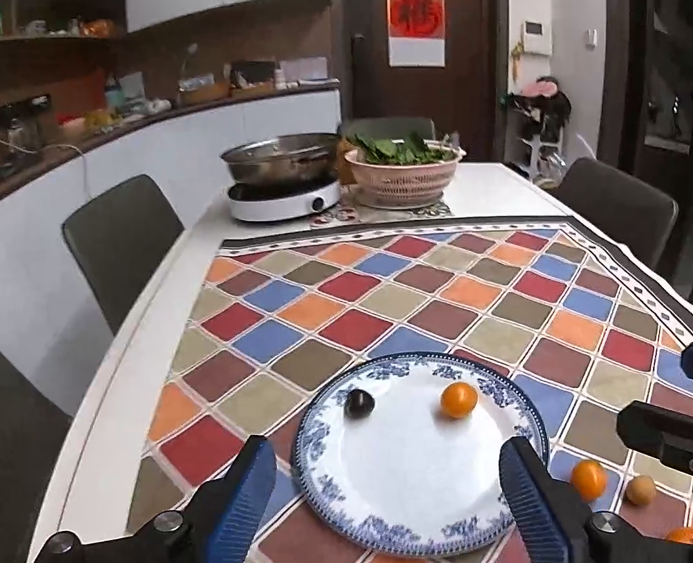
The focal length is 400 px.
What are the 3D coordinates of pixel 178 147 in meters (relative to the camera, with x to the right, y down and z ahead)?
(-0.832, -0.681, 1.808)

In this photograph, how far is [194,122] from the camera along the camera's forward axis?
1766mm

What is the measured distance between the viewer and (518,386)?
370 mm

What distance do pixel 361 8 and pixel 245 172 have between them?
1.795m

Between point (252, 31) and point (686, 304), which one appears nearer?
point (686, 304)

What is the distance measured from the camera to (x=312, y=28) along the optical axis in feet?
5.988

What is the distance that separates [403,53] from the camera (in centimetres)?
207.7

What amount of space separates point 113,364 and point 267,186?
465mm

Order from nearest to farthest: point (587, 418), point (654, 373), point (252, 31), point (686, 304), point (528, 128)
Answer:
point (587, 418), point (654, 373), point (686, 304), point (252, 31), point (528, 128)

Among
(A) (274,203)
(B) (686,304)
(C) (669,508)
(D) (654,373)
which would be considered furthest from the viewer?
(A) (274,203)

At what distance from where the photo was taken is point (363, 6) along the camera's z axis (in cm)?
193.3

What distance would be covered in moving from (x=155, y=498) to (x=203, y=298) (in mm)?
336

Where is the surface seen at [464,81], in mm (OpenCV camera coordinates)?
(674, -1240, 2165)

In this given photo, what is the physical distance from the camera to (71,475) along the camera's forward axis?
0.309 m

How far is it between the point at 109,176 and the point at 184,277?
3.111 feet

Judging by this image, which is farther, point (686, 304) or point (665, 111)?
point (665, 111)

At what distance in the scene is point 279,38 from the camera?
183.4 centimetres

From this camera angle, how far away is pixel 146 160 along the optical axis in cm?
157.6

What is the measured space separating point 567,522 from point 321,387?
12.73 inches

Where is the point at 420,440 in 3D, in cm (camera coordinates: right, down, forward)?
(6.3, 13.6, 32.4)

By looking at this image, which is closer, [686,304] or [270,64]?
[686,304]

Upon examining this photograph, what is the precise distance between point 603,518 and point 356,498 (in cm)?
24.6

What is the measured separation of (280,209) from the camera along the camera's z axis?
778 millimetres
